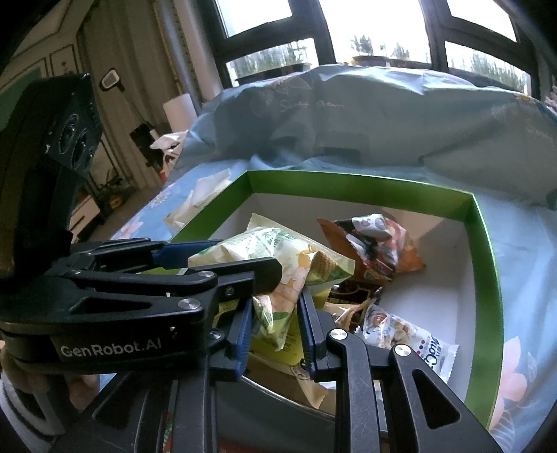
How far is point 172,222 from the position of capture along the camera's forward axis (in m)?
0.26

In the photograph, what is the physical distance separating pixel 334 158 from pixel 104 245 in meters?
0.39

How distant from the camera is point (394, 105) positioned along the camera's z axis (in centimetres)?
30.7

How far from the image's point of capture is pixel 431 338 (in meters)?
0.11

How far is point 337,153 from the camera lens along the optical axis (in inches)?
15.60

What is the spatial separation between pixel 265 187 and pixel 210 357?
0.758 ft

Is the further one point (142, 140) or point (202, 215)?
point (142, 140)

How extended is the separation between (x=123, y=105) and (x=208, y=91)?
35.60 inches

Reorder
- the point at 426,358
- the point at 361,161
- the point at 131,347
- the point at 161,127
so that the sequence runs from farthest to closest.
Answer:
the point at 161,127
the point at 361,161
the point at 426,358
the point at 131,347

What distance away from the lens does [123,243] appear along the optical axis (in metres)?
0.12

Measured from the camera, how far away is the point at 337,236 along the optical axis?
0.16 meters

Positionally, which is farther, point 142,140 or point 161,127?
point 161,127

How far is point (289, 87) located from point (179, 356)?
531mm

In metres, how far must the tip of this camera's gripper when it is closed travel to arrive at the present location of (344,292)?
0.07

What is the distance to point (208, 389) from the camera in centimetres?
5.1

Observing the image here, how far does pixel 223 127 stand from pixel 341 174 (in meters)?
0.51

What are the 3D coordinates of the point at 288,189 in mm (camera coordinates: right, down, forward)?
(14, -59, 254)

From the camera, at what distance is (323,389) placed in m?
0.10

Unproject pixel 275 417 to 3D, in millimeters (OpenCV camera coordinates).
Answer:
(-1, 130, 116)

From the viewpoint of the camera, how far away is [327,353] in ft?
0.24

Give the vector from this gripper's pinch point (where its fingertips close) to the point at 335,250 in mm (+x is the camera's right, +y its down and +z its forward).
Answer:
(47, -27, 39)

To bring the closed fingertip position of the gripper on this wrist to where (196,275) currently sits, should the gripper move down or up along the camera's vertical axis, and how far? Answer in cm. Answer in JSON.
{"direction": "up", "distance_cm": 2.2}

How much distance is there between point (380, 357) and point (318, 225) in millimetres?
203

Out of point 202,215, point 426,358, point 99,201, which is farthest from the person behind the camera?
point 99,201

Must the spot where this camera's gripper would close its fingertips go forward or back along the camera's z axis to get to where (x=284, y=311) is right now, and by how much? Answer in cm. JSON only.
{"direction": "back", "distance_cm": 3.0}

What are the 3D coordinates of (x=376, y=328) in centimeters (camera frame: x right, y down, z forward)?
(6.5, 5.8, 12.0)
